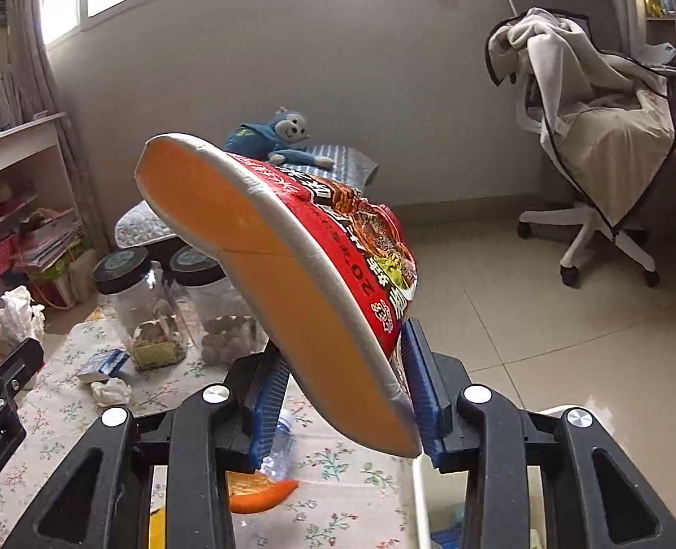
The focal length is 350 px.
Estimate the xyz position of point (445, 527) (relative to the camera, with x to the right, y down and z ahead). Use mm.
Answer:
(155, 388, 408)

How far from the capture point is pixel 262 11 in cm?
91.6

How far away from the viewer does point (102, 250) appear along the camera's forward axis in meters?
1.273

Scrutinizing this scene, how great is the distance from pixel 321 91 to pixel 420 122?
37.0cm

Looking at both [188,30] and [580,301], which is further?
[188,30]

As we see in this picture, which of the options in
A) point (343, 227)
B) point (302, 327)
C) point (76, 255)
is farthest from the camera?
point (76, 255)

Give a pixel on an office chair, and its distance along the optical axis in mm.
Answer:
(586,229), 911 mm

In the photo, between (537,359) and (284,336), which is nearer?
(284,336)

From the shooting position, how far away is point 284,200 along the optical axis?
0.098 meters

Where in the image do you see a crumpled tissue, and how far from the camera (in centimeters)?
(111,390), 38.5 centimeters

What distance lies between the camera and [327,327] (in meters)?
0.087

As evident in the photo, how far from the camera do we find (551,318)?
0.789 m

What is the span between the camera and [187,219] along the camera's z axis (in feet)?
0.328

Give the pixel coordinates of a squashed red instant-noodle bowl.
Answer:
(294, 270)

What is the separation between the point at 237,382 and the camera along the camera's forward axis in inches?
3.52

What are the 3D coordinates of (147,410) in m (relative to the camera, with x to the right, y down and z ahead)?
(-0.255, 0.188, 0.395)

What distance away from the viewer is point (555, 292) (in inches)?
34.27

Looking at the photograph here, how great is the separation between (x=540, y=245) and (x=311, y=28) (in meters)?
1.098

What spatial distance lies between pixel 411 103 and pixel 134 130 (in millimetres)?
1064

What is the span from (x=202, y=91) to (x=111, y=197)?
2.031 feet
